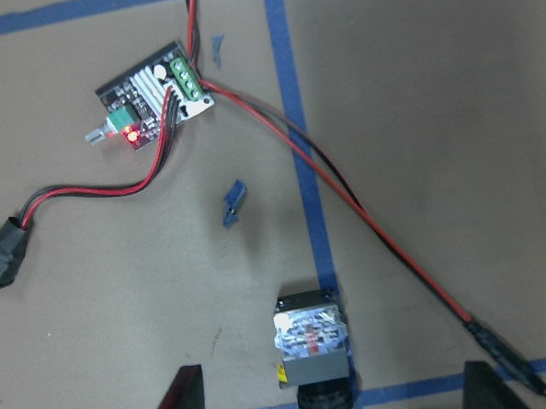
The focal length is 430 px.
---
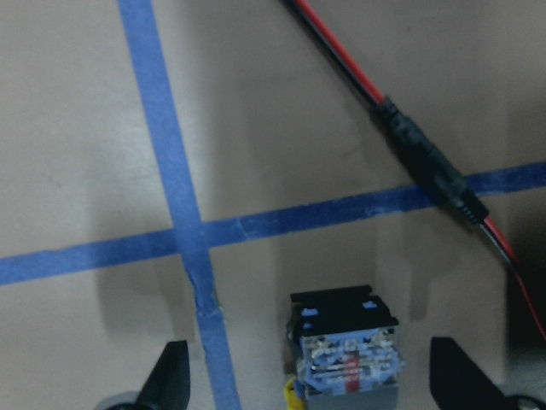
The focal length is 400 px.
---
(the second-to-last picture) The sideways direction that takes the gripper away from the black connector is right.
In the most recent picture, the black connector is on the right.
